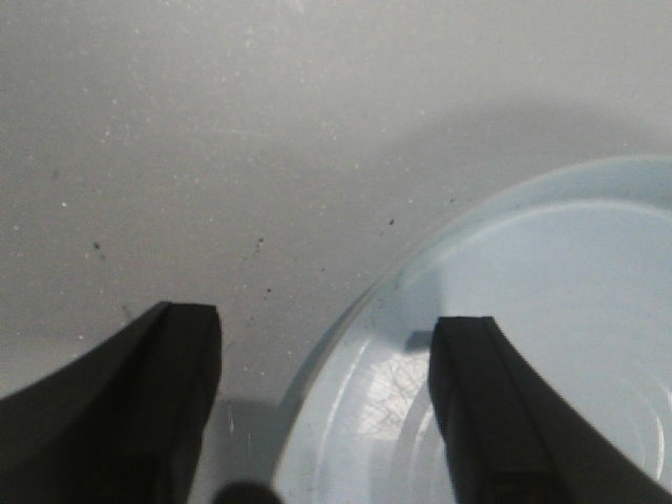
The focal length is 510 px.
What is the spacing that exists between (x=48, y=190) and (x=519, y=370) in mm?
108

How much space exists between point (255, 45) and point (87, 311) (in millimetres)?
75

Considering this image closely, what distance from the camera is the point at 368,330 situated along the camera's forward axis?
138mm

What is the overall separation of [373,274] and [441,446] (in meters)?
0.054

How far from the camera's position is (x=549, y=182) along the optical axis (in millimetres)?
143

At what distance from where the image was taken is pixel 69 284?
12.2cm

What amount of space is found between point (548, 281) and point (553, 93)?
0.052m

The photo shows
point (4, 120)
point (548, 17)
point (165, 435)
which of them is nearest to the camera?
point (165, 435)

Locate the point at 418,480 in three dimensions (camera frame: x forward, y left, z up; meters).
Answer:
(0.146, -0.023, -0.071)

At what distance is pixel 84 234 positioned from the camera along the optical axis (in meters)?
0.121

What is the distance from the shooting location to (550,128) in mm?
141

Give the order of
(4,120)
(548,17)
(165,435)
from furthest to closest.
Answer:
(548,17) > (4,120) > (165,435)

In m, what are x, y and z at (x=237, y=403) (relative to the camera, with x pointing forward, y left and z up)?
(0.133, 0.026, -0.045)

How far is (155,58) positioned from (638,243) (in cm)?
14.0

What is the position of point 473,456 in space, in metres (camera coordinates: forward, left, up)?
(0.079, -0.021, -0.035)

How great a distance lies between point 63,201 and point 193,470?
0.068m

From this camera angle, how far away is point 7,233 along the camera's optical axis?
118 millimetres

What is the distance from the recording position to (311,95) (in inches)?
5.04

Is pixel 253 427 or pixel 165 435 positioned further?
pixel 253 427

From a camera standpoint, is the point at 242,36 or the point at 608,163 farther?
the point at 608,163

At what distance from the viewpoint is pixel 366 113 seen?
0.131 meters

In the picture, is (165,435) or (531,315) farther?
(531,315)

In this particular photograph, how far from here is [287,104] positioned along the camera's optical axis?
0.127m
